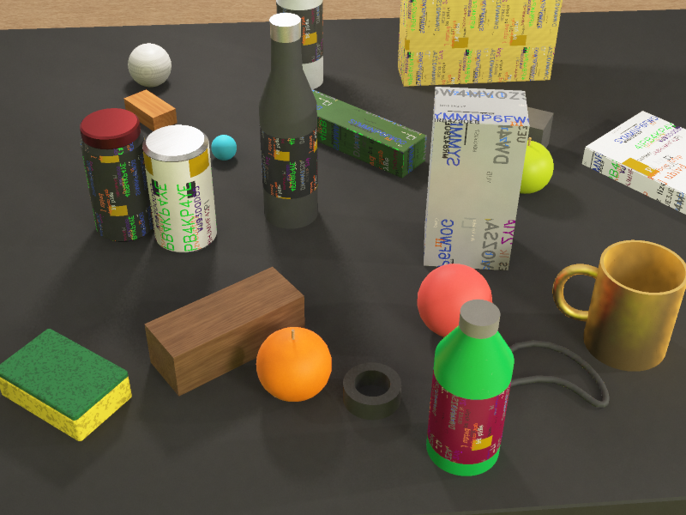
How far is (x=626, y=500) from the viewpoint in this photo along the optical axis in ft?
2.568

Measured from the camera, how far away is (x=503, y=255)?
3.264 ft

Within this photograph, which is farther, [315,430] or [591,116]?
[591,116]

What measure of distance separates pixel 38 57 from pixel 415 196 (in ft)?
2.008

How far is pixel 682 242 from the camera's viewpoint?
1.048 meters

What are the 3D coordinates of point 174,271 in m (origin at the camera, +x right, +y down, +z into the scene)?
(-0.174, 0.015, 1.002)

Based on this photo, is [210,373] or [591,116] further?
[591,116]

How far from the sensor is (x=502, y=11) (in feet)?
4.119

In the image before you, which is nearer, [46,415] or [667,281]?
[46,415]

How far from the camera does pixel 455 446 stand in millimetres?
780

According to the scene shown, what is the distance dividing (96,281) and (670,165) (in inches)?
25.86

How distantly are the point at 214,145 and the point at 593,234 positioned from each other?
17.62 inches

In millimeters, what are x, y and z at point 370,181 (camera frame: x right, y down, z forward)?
(33, -89, 1133)

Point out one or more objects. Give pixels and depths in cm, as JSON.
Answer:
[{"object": "sponge", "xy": [64, 384], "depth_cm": 83.2}, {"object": "can", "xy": [180, 188], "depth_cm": 96.9}]

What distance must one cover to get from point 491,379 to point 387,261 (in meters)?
0.305

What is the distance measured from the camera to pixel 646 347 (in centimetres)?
87.7

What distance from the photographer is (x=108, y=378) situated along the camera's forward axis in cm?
83.8

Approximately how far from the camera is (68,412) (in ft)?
2.648
